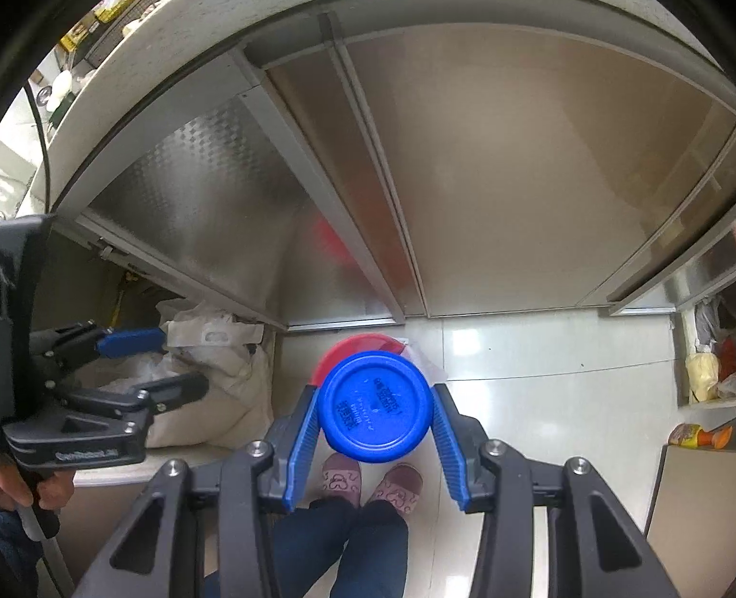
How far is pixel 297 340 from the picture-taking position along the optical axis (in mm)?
815

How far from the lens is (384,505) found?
53.9cm

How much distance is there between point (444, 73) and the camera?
142 millimetres

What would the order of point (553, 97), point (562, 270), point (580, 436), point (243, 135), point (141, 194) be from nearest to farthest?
point (553, 97) → point (243, 135) → point (141, 194) → point (562, 270) → point (580, 436)

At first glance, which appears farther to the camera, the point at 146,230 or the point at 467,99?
the point at 146,230

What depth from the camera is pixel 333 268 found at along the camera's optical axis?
44.0 centimetres

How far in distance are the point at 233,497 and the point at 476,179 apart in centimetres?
28.5

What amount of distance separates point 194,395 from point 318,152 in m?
0.200

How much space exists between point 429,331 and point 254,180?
1.961ft

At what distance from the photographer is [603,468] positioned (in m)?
0.486

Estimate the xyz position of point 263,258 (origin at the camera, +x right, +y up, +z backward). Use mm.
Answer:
(-152, 60, -405)

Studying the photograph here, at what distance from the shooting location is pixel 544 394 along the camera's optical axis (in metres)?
0.612

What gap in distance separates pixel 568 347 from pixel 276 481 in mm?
796

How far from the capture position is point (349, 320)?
72.8 centimetres

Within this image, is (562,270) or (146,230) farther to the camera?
(562,270)

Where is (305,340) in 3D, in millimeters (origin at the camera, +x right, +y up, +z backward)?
(-177, -117, -811)

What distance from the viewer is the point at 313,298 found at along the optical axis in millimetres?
574

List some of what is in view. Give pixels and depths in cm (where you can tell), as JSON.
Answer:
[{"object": "blue round container", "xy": [376, 407], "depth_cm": 10.1}, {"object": "orange bottle", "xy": [700, 436]}, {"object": "bin", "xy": [355, 347]}]
